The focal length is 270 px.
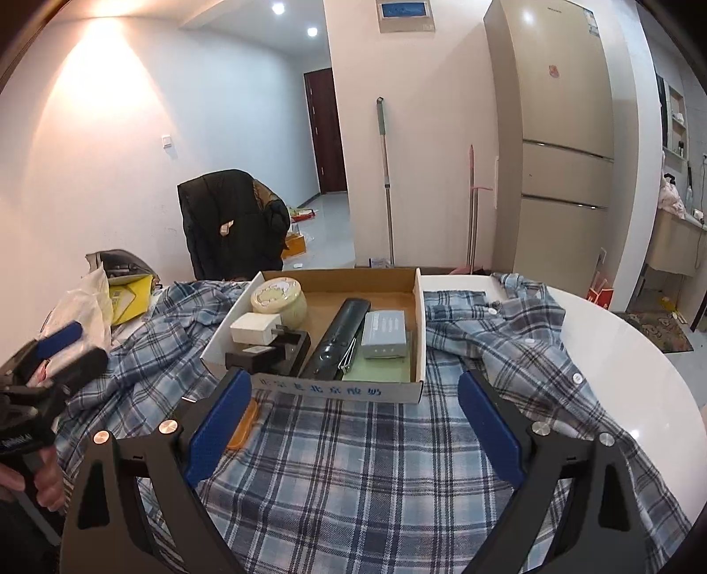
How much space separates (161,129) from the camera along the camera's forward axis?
1.350 meters

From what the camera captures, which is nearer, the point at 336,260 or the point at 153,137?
the point at 153,137

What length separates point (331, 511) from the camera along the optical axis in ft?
0.536

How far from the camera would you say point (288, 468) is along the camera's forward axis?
0.200 m

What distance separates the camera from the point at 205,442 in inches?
2.62

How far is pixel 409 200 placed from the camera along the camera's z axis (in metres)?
1.582

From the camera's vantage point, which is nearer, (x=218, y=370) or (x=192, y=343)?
(x=218, y=370)

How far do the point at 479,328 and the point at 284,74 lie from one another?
4.142m

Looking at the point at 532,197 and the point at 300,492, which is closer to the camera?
the point at 300,492

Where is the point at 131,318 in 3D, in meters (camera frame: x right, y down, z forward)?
(-0.413, 0.044, 0.383)

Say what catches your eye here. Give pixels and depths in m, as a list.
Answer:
- cardboard box (335, 391): 0.247 m

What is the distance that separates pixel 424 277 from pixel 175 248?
1959mm

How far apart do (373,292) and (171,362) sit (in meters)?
0.317

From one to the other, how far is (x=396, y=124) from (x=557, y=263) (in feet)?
3.848

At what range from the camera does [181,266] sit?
180.0 centimetres

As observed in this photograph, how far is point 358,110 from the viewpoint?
1.350 m

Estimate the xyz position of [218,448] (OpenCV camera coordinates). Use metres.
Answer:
(-0.045, 0.052, 0.073)

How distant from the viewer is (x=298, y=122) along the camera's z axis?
11.228ft
